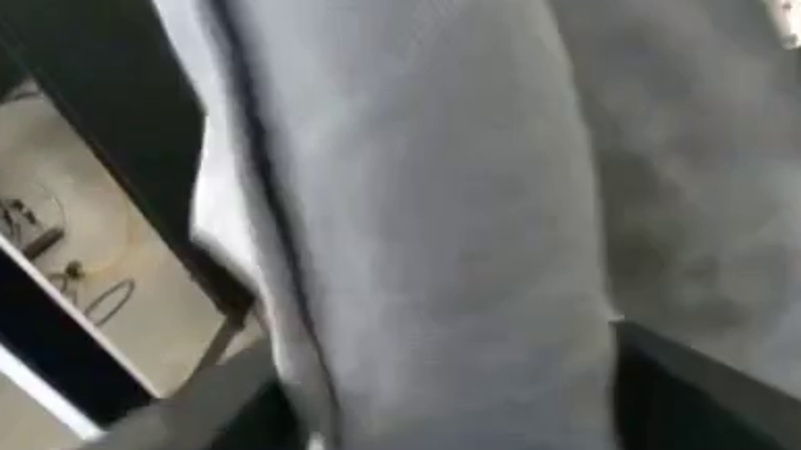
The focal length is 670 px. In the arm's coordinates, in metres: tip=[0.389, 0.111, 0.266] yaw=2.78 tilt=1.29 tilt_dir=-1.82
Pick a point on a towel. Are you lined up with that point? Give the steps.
Towel: pixel (517, 162)
Going straight down, the gripper lands at: (460, 347)
Offset right in the image ~ 0.019 m
Offset up in the image ~ -0.008 m, ignoring height (the point only appears above the landing spot because of the viewpoint)
Image right, in the arm's axes = (cos(yaw), sin(yaw)) = (cos(2.78), sin(2.78)) = (-0.935, 0.354)
Image up, in the arm's axes = (-sin(yaw), cos(yaw)) = (-0.354, -0.935)
Move = offset right * image right + offset up * image up = 0.019 * (-0.935, 0.354) + (-0.008) * (-0.354, -0.935) = (-0.015, 0.014) m
Target = tip + move = (0.389, 0.111) + (-0.015, 0.014) = (0.374, 0.125) m
Distance to move = sqrt((-0.015)**2 + 0.014**2) = 0.021 m
Lined up (within 0.02 m)? 0.021 >= 0.02, so no
